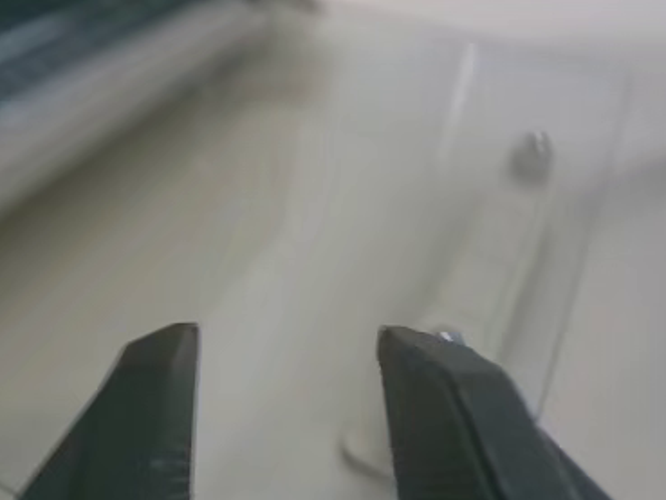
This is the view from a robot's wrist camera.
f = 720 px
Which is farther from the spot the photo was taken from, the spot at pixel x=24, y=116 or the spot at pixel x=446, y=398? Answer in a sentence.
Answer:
It would be the spot at pixel x=24, y=116.
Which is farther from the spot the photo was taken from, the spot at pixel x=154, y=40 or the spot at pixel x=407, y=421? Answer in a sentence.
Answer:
It would be the spot at pixel x=154, y=40.
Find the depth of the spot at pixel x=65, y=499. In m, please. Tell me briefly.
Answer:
About 0.062 m.
